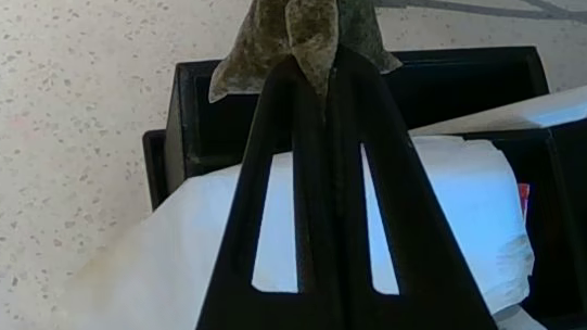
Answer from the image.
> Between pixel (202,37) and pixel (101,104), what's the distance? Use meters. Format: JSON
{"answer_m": 0.075}
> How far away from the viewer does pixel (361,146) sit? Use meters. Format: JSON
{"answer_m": 0.106}
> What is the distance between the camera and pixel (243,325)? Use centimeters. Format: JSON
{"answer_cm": 7.9}
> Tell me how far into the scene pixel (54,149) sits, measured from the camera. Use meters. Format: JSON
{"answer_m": 0.342}
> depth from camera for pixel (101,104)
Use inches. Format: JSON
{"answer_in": 14.2}
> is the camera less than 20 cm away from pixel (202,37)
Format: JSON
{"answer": false}
